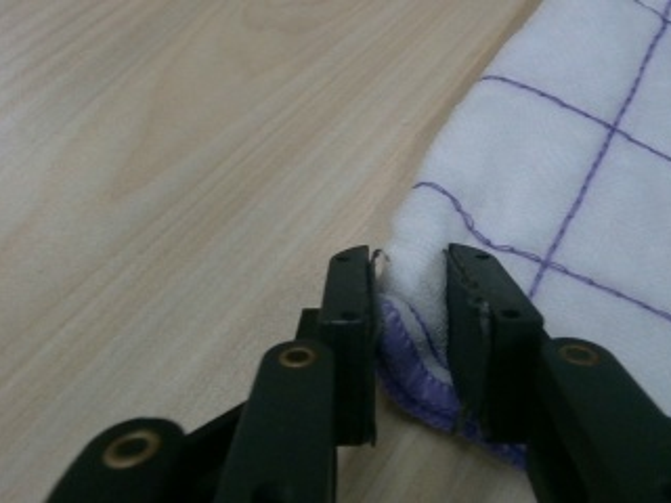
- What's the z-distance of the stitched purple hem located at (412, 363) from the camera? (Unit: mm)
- 89 millimeters
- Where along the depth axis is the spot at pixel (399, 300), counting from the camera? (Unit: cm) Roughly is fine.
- 9 centimeters
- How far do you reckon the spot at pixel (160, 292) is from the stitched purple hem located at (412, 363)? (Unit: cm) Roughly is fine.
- 7 centimeters
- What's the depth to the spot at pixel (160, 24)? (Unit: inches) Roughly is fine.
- 6 inches
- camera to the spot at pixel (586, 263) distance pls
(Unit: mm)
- 104 millimeters
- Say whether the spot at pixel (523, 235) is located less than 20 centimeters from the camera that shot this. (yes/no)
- yes
